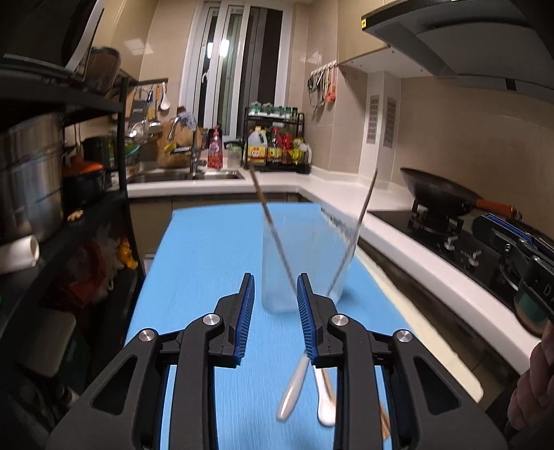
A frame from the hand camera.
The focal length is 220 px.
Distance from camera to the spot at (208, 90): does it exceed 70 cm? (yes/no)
Yes.
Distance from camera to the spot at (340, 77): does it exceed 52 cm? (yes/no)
Yes.
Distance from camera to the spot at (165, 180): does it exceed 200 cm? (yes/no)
No.
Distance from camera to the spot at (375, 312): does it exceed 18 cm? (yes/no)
Yes.
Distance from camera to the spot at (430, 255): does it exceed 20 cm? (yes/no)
Yes.
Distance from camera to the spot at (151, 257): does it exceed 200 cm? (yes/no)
No.
